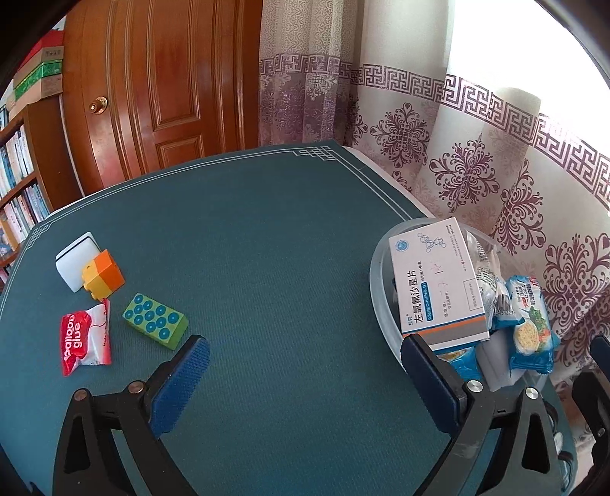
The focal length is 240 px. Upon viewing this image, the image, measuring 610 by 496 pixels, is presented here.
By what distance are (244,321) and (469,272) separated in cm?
17.8

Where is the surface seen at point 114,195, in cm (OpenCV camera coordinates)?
(-35.8, -13.5, 31.2)

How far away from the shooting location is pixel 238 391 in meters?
0.15

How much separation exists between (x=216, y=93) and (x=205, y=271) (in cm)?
81.5

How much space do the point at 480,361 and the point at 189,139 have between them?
1019 millimetres

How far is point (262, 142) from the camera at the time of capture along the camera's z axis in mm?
600

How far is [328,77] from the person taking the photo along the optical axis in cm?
37.3

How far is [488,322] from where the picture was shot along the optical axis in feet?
0.49

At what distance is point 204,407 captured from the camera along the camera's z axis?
134mm

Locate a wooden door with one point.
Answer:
(160, 84)

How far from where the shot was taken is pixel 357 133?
43.7 cm

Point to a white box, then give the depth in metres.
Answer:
[439,286], 0.150 metres

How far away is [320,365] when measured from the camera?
0.539 ft

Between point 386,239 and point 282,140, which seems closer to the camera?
point 386,239

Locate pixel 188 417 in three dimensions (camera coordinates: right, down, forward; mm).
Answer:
(-85, 106, 126)

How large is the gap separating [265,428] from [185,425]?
0.191 ft

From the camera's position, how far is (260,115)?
54.9 centimetres

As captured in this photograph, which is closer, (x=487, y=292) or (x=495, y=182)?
(x=487, y=292)

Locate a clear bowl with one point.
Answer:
(381, 267)

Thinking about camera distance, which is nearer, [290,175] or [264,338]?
[264,338]
